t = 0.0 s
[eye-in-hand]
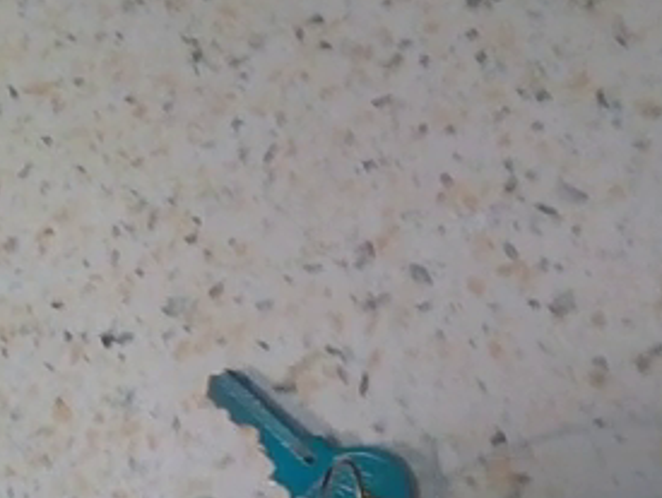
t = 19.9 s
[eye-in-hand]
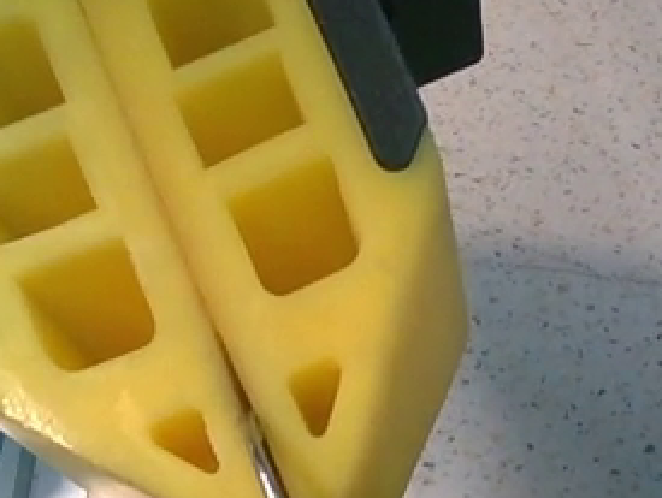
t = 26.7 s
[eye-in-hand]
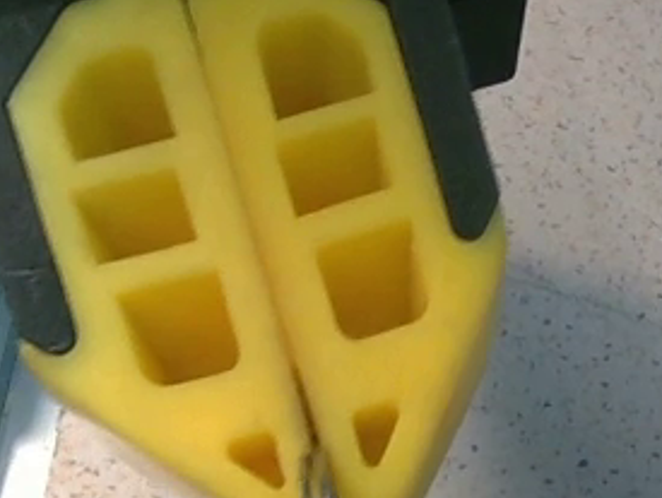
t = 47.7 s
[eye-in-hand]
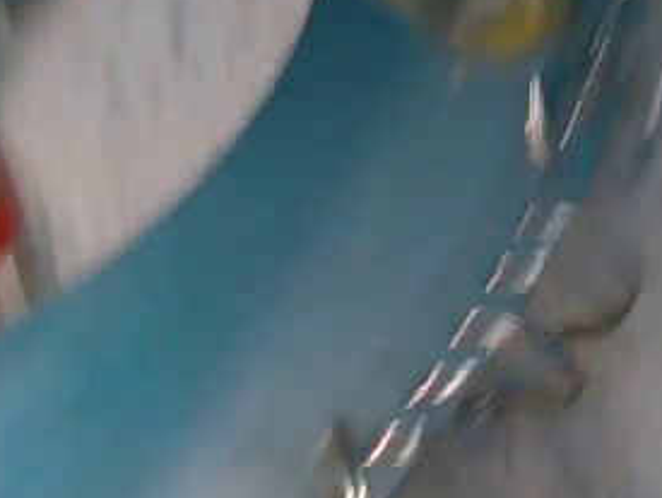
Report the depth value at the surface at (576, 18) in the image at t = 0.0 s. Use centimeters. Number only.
14.4
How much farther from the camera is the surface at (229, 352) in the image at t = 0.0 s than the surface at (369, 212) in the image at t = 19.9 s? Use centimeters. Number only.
5.3
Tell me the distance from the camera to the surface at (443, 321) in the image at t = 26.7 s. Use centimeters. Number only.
9.6
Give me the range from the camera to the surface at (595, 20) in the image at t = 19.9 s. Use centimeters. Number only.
50.6
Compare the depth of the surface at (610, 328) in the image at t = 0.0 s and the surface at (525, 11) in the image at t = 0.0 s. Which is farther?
surface at (525, 11) in the image at t = 0.0 s
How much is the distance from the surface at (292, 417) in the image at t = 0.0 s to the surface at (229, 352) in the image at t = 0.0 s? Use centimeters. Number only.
1.7
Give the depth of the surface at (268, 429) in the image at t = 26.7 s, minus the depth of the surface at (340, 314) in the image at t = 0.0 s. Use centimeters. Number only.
-4.0
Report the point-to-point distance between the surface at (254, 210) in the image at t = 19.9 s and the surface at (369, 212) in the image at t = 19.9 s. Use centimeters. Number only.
1.1
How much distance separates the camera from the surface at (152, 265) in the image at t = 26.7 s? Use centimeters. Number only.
9.6
